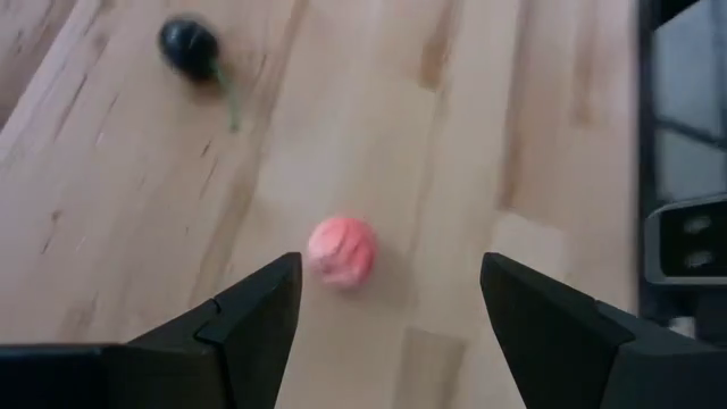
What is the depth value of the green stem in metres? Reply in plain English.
By my estimate, the green stem is 0.176 m from the camera.
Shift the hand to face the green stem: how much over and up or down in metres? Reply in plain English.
Aligning the claw with the green stem in the end effector's frame takes 0.078 m to the left and 0.051 m up.
